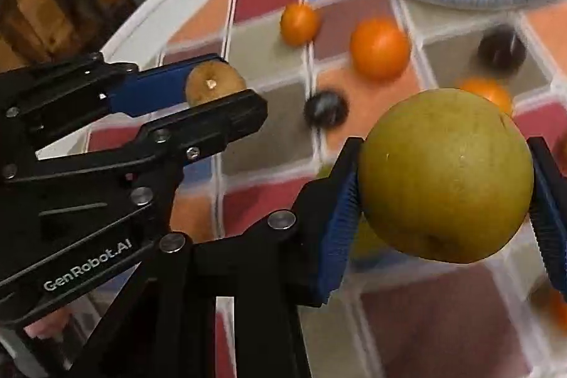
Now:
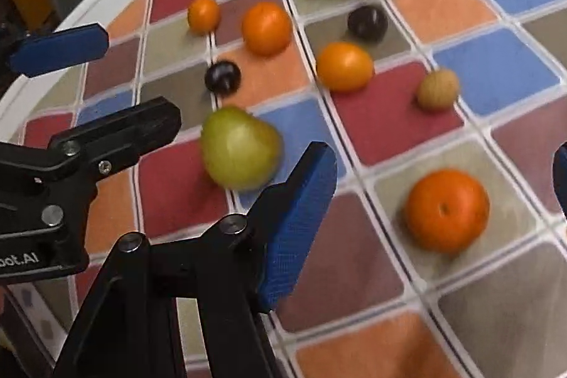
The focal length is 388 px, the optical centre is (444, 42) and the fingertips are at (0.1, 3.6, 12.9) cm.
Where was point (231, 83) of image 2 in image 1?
[337, 117]
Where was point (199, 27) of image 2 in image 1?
[294, 38]
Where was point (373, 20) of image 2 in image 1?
[511, 48]
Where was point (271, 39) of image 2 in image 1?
[385, 62]
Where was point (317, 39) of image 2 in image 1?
[440, 65]
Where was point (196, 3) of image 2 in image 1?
[291, 11]
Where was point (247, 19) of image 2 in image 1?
[356, 37]
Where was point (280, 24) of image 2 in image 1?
[397, 45]
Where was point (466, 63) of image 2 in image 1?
out of view
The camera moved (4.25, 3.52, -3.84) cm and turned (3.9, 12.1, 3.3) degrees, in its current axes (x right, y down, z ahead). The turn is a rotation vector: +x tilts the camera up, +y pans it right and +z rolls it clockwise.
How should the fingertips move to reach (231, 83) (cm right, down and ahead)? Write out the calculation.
Match in image 1: (337, 117)
Lens distortion: noticeable, but triangulation still works here
Without the rotation = (337, 117) rotated by (-3.9, -12.1, -3.3) degrees = (245, 162)
Parallax in y = 162 − 83 = 79 px
Pixels from centre = 162 − 42 = 120 px
Depth = (focal length × move down − pixels from centre × move ahead) ÷ parallax = (388 × 3.52 − 120 × (-3.84)) ÷ 79 = (1365.76 − (-460.8)) ÷ 79 = 1826.56 ÷ 79 = 23.1 cm
Right of the camera ≈ -14.3 cm
Down from the camera ≈ 2.8 cm
Offset = (right, down, depth) − fingertips = (-14.3, 2.8, 23.1) − (0.1, 3.6, 12.9) = (-14.4, -0.8, 10.2) cm
Between the fingers? no
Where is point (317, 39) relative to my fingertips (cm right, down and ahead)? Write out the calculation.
Match in image 1: (440, 65)
Lens distortion: small
Without the rotation = (440, 65) rotated by (-3.9, -12.1, -3.3) degrees = (359, 95)
Parallax in y = 95 − 39 = 56 px
Pixels from centre = 95 − 42 = 53 px
Depth = (focal length × move down − pixels from centre × move ahead) ÷ parallax = (388 × 3.52 − 53 × (-3.84)) ÷ 56 = (1365.76 − (-203.52)) ÷ 56 = 1569.28 ÷ 56 = 28.0 cm
Right of the camera ≈ -9.5 cm
Down from the camera ≈ -0.2 cm
Offset = (right, down, depth) − fingertips = (-9.5, -0.2, 28.0) − (0.1, 3.6, 12.9) = (-9.6, -3.8, 15.1) cm
Between the fingers? no
